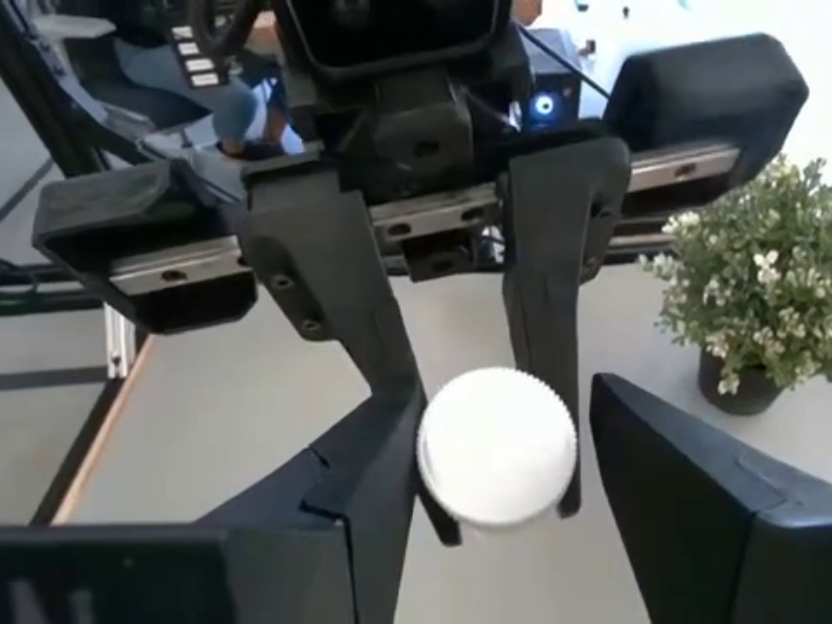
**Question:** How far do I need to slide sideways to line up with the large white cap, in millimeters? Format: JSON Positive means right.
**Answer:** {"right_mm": -6}

